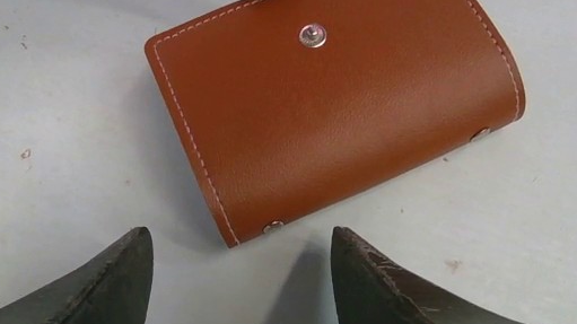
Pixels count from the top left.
**What is the remaining forward travel for the fingers to reach the card holder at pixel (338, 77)?**
4.0 centimetres

**How far do I shift left or right to line up with the card holder?**
right: 3.0 centimetres

